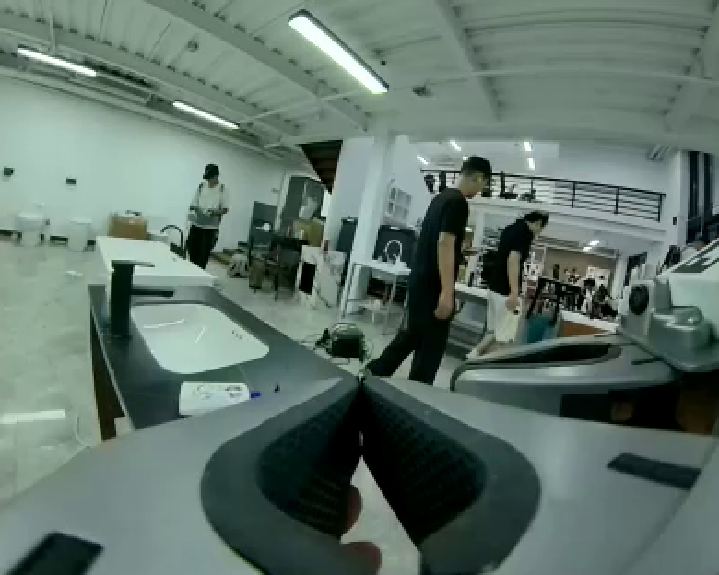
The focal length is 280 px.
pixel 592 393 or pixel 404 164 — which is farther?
pixel 404 164

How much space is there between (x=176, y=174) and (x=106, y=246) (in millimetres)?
3233

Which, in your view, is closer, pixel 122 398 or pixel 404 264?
pixel 122 398

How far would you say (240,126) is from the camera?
4550 mm

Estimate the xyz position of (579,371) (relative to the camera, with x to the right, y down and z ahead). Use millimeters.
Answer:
(100, 42, 110)

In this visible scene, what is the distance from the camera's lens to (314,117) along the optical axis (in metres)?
4.149

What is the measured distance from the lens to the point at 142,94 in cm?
334.3

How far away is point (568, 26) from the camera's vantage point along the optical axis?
1278 mm

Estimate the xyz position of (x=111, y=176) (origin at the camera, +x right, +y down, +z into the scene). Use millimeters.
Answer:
(-4344, -1792, 3667)

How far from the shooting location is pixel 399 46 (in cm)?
211.0

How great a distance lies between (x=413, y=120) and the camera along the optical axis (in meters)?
3.503

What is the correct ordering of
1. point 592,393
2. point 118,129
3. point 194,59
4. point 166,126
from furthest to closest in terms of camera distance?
point 166,126 → point 118,129 → point 194,59 → point 592,393

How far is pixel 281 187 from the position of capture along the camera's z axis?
5.381 metres

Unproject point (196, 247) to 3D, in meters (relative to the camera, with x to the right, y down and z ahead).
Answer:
(-1.939, -0.430, 3.028)

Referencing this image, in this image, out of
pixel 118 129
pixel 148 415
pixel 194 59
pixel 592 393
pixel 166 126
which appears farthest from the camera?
pixel 166 126

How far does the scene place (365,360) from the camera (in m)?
2.808

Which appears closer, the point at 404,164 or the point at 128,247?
the point at 128,247

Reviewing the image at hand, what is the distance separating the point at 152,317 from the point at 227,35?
9.734ft

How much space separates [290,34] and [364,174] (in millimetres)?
2568

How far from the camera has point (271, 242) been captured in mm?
4383

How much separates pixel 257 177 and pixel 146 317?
5.307 m

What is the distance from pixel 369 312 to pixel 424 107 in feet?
9.908

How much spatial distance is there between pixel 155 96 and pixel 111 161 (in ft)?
4.607
